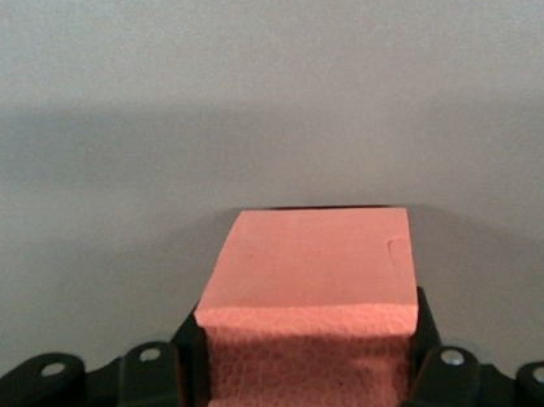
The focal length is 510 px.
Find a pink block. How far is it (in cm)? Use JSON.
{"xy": [307, 311], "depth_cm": 12.8}
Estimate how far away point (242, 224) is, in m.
0.17
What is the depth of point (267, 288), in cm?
13.6
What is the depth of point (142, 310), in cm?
20.7
